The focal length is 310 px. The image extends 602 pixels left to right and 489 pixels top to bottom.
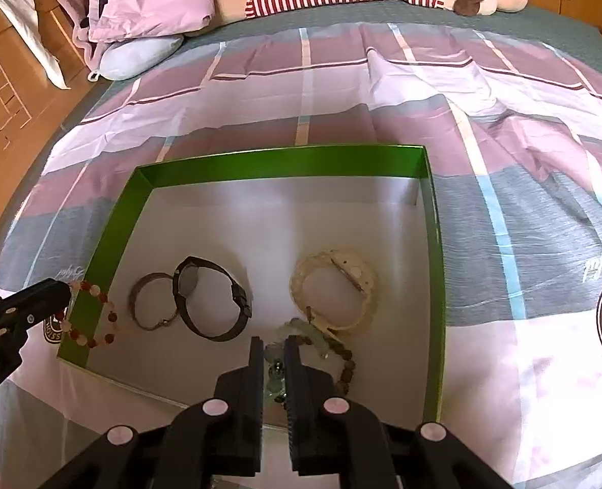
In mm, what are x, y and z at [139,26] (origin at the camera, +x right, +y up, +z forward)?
(-362, 526, 531)

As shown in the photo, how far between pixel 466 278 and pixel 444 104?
0.22 meters

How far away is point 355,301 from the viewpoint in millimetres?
238

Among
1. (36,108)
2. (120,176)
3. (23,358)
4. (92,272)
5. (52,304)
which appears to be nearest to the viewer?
(52,304)

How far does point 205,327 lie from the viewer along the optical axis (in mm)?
255

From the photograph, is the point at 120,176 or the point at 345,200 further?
the point at 120,176

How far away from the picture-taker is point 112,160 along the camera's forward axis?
0.45m

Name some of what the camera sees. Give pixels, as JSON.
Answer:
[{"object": "red-and-pale bead bracelet", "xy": [92, 314]}]

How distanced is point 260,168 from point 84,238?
279 millimetres

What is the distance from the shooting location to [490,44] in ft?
1.48

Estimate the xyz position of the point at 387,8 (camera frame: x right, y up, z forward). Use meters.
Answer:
(0.234, 0.610, 0.619)

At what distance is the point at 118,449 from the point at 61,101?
894mm

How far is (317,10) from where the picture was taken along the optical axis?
0.67 meters

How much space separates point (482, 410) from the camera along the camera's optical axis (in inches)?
7.00

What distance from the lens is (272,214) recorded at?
0.30m

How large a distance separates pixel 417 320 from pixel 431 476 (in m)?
0.19

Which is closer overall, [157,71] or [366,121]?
[366,121]

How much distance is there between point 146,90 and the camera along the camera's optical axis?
57.2cm
